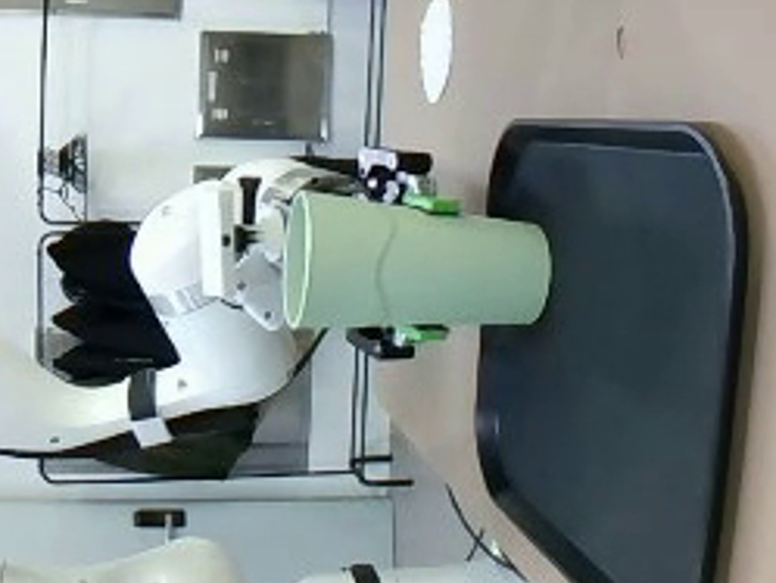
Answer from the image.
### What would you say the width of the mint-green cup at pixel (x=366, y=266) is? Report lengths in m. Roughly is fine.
0.07 m.

